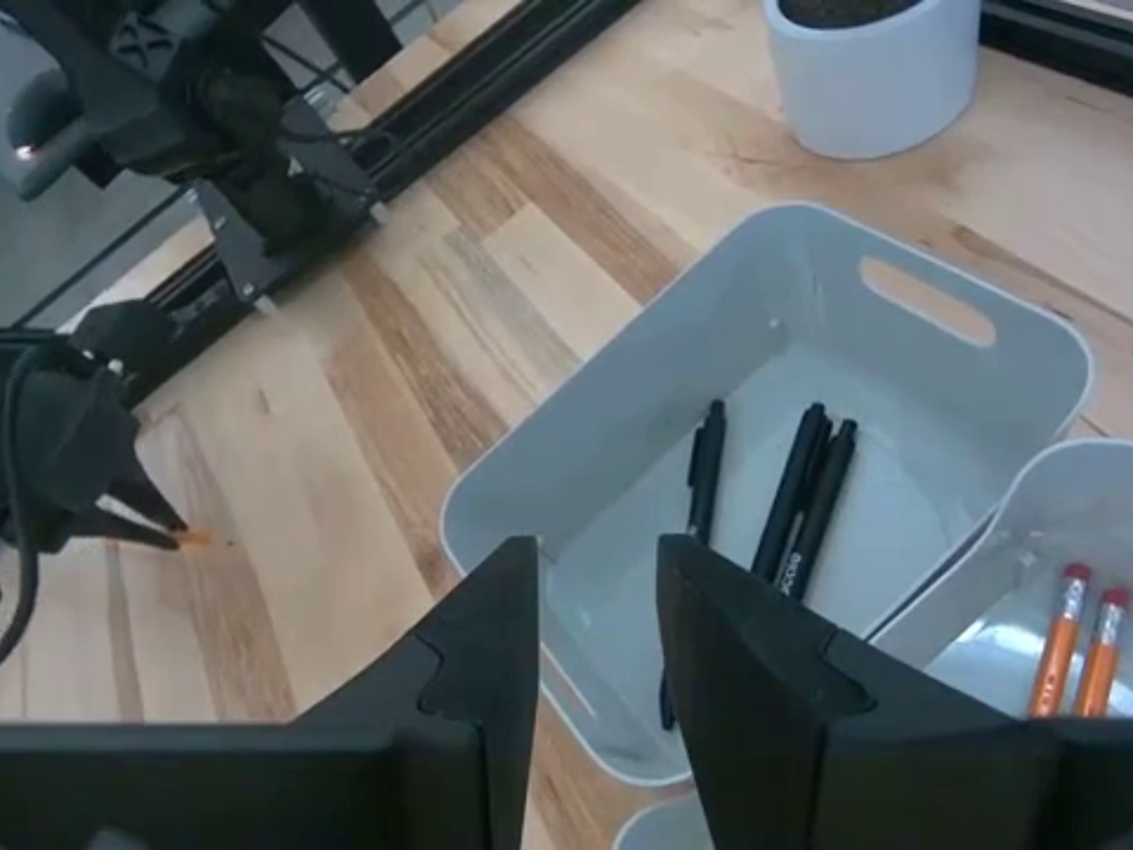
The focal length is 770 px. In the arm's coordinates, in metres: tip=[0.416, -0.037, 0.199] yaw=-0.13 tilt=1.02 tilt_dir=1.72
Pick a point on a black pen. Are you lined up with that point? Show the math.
Black pen: pixel (706, 445)
Spot straight below the gripper: (795, 791)
Gap right in the image ≈ -0.010 m
Gap up in the image ≈ 0.142 m
Image right, in the arm's axes = (cos(yaw), sin(yaw)) = (cos(-0.13), sin(-0.13)) = (0.992, -0.130)
Image up, in the arm's axes = (-sin(yaw), cos(yaw)) = (0.130, 0.992)
Move = gap right × image right + gap up × image up = -0.010 × (0.992, -0.130) + 0.142 × (0.130, 0.992) = (0.009, 0.142) m
Target = tip + move = (0.416, -0.037) + (0.009, 0.142) = (0.425, 0.105) m
Distance to move = √(0.009² + 0.142²) = 0.142 m
Lined up (within 0.02 m)? 0.142 ≥ 0.02, so no
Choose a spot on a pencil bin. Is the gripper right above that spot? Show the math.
Pencil bin: pixel (813, 315)
Spot straight below the gripper: (795, 791)
Gap right in the image ≈ 0.045 m
Gap up in the image ≈ 0.186 m
Image right, in the arm's axes = (cos(yaw), sin(yaw)) = (cos(-0.13), sin(-0.13)) = (0.992, -0.130)
Image up, in the arm's axes = (-sin(yaw), cos(yaw)) = (0.130, 0.992)
Move = gap right × image right + gap up × image up = 0.045 × (0.992, -0.130) + 0.186 × (0.130, 0.992) = (0.069, 0.179) m
Target = tip + move = (0.416, -0.037) + (0.069, 0.179) = (0.485, 0.142) m
Distance to move = √(0.069² + 0.179²) = 0.192 m
Lined up (within 0.02 m)? 0.192 ≥ 0.02, so no
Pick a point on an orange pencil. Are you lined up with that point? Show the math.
Orange pencil: pixel (1053, 669)
Spot straight below the gripper: (795, 791)
Gap right in the image ≈ 0.089 m
Gap up in the image ≈ 0.030 m
Image right, in the arm's axes = (cos(yaw), sin(yaw)) = (cos(-0.13), sin(-0.13)) = (0.992, -0.130)
Image up, in the arm's axes = (-sin(yaw), cos(yaw)) = (0.130, 0.992)
Move = gap right × image right + gap up × image up = 0.089 × (0.992, -0.130) + 0.030 × (0.130, 0.992) = (0.092, 0.018) m
Target = tip + move = (0.416, -0.037) + (0.092, 0.018) = (0.508, -0.019) m
Distance to move = √(0.092² + 0.018²) = 0.094 m
Lined up (within 0.02 m)? 0.094 ≥ 0.02, so no
